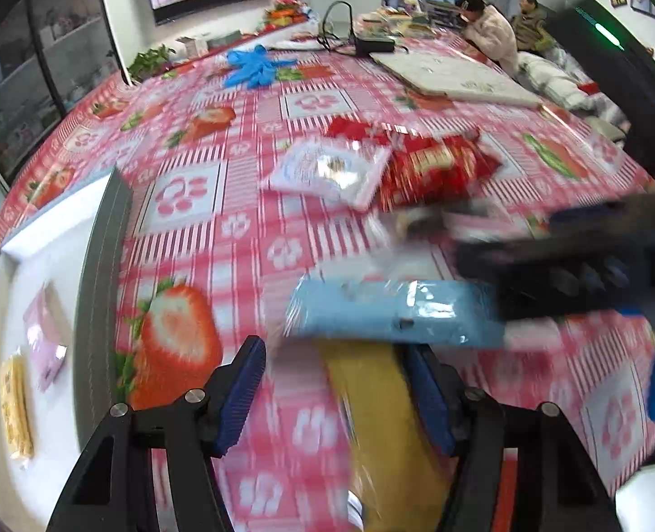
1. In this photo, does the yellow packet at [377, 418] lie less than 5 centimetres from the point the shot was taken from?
No
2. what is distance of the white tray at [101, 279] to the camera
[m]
I'd say 0.126 metres.
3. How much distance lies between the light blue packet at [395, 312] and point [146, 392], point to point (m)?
It comes to 0.128 metres.
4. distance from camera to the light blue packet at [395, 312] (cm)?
The depth is 9.9 centimetres.
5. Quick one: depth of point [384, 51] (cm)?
About 36.2 centimetres from the camera.
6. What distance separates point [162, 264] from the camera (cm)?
The depth is 15.2 centimetres.
